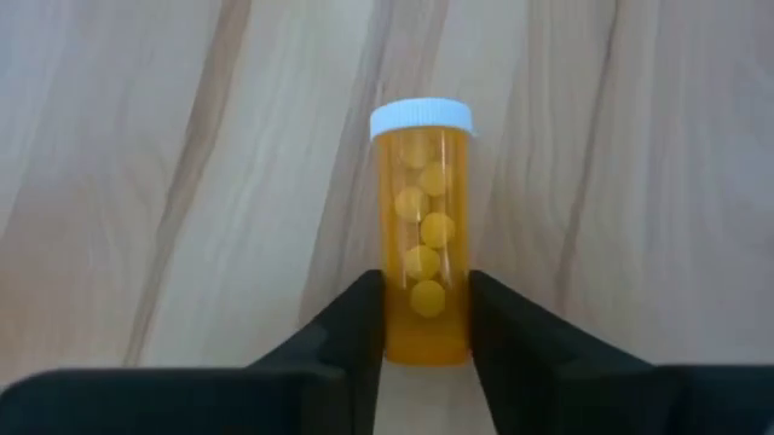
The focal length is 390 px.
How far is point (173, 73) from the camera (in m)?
0.119
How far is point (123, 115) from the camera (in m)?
0.118
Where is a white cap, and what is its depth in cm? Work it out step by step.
Location: (415, 112)
Endpoints: (370, 120), (471, 114)
Size in the image = √((471 − 370)² + (120 − 114)²) = 101 px
True size ≈ 2.5 cm
Distance from the camera = focal length × true size ÷ size in the image = 390 × 2.5 ÷ 101 = 9.7 cm
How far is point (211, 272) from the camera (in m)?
0.113
